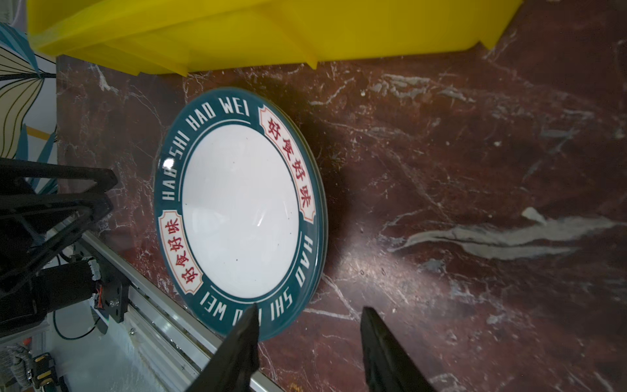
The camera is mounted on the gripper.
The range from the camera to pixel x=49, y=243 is 0.163 metres.
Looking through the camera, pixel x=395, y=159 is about 0.147 metres away.
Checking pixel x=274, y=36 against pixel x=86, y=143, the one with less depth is pixel x=274, y=36.
